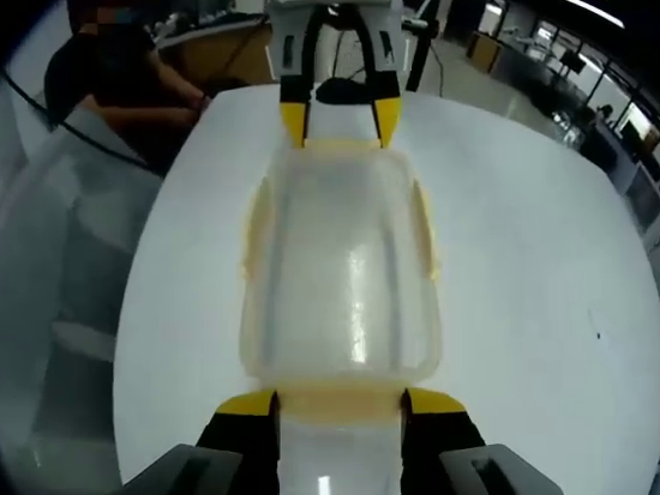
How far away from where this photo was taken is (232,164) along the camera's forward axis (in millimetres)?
285

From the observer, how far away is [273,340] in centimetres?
17.4

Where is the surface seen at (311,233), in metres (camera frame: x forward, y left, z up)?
(0.208, 0.015, 0.012)

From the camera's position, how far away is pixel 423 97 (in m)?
0.42

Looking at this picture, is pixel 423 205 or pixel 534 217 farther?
pixel 534 217

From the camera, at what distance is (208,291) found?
7.97 inches

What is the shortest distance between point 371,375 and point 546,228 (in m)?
0.33

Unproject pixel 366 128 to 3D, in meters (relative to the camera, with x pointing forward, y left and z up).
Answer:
(0.334, -0.051, 0.172)

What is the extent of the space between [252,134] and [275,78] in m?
0.18

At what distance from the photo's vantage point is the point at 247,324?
0.611ft

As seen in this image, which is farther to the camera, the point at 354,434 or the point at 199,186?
the point at 199,186

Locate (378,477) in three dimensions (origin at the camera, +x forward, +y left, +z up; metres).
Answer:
(0.130, -0.035, -0.173)

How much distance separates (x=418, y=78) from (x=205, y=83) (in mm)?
827

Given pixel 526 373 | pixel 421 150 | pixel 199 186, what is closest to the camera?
pixel 526 373

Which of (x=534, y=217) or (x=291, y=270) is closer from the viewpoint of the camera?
(x=291, y=270)

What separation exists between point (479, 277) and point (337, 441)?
0.20 m

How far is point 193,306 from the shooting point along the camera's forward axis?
0.20 metres

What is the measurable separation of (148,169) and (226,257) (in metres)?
0.19

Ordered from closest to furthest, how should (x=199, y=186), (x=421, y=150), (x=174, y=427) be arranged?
(x=174, y=427) → (x=199, y=186) → (x=421, y=150)

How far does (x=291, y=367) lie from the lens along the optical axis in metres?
0.16

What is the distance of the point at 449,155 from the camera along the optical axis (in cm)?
32.0

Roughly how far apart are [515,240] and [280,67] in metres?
0.31

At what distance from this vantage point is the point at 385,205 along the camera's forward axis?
224mm
